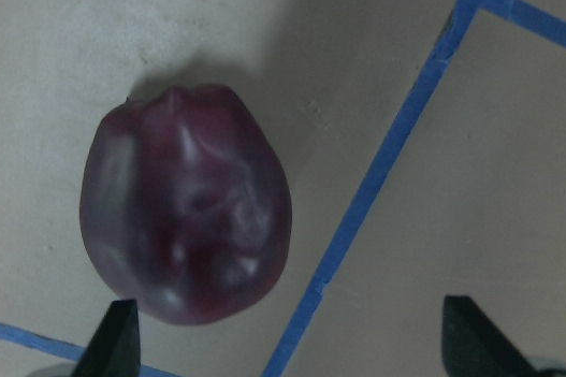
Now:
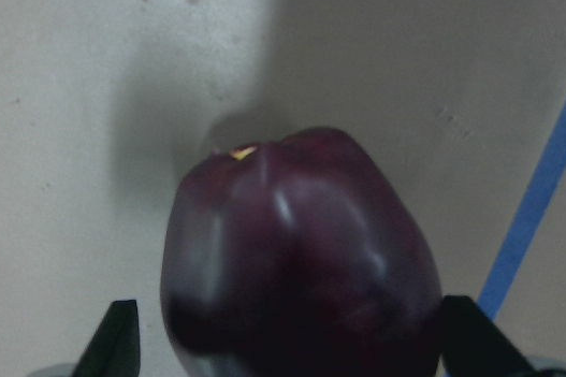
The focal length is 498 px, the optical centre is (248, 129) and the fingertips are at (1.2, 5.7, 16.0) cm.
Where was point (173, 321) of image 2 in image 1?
[87, 220]
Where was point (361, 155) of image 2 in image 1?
[244, 107]
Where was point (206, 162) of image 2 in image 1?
[127, 103]
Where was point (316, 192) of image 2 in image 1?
[208, 124]
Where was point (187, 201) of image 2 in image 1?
[108, 129]
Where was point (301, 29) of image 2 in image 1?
[216, 21]
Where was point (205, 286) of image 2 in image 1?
[116, 191]
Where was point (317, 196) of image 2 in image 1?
[209, 127]
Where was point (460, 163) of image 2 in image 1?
[320, 146]
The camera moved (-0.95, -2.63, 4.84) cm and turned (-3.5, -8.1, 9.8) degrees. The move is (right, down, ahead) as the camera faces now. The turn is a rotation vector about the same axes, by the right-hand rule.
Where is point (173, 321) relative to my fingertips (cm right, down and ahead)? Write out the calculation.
Match in image 1: (87, 220)
Lens distortion: small
Corrected for the turn = (87, 220) rotated by (3.5, 8.1, -9.8) degrees = (177, 206)
Shift in y = 206 - 321 = -115 px
Pixels from centre = 206 - 129 = 77 px
Depth = (focal length * move down - pixels from centre * move ahead) / shift = (498 * (-2.63) - 77 * 4.84) / (-115) = (-1309.74 - 372.68) / (-115) = -1682.42 / (-115) = 14.6 cm
Right of the camera = (x - centre x) * depth / focal length = (173 - 248) * 14.6 / 498 = -2.2 cm
Down from the camera = (y - centre y) * depth / focal length = (321 - 129) * 14.6 / 498 = 5.6 cm
From the fingertips = (right, down, depth) - fingertips = (-2.2, 5.6, 14.6) - (1.2, 5.7, 16.0) = (-3.4, -0.1, -1.4) cm
Between the fingers? maybe
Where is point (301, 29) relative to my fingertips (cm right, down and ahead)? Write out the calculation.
Match in image 1: (216, 21)
Lens distortion: small
Corrected for the turn = (216, 21) rotated by (3.5, 8.1, -9.8) degrees = (265, -10)
Shift in y = -10 - 29 = -39 px
Pixels from centre = -10 - 129 = -139 px
Depth = (focal length * move down - pixels from centre * move ahead) / shift = (498 * (-2.63) - (-139) * 4.84) / (-39) = (-1309.74 - (-672.76)) / (-39) = -636.98 / (-39) = 16.3 cm
Right of the camera = (x - centre x) * depth / focal length = (301 - 248) * 16.3 / 498 = 1.7 cm
Down from the camera = (y - centre y) * depth / focal length = (29 - 129) * 16.3 / 498 = -3.3 cm
From the fingertips = (right, down, depth) - fingertips = (1.7, -3.3, 16.3) - (1.2, 5.7, 16.0) = (0.5, -9.0, 0.3) cm
Between the fingers? no
